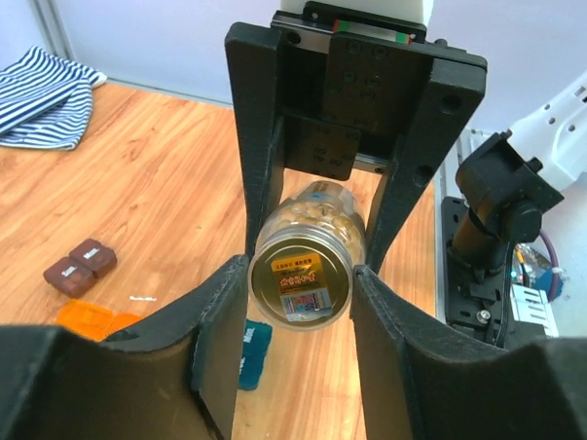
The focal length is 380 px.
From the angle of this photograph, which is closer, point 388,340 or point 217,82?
point 388,340

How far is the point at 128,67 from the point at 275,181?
27.75 inches

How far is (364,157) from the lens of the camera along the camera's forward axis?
215 millimetres

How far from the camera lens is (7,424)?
0.098ft

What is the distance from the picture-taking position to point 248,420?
0.103 m

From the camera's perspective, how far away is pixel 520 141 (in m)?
0.340

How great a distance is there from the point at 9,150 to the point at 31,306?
0.272 m

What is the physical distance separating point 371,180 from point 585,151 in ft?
0.874

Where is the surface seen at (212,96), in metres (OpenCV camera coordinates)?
(-0.159, -0.242, 0.752)

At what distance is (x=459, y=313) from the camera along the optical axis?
1.283ft

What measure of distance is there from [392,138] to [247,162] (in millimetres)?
70

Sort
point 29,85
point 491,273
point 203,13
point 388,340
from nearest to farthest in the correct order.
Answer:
point 388,340, point 491,273, point 29,85, point 203,13

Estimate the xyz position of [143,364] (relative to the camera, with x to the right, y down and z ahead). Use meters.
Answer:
(-0.017, 0.017, 0.044)

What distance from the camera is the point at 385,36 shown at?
5.65 inches

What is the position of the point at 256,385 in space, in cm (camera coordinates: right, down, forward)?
(-3.0, 13.5, 31.0)

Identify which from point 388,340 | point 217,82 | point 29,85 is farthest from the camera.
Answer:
point 217,82

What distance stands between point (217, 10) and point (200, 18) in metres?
0.038

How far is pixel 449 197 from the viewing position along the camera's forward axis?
519 millimetres

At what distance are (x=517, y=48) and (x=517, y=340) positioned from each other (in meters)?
0.442

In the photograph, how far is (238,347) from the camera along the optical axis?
86 millimetres

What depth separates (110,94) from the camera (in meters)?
0.645

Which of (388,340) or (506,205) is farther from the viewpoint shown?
(506,205)
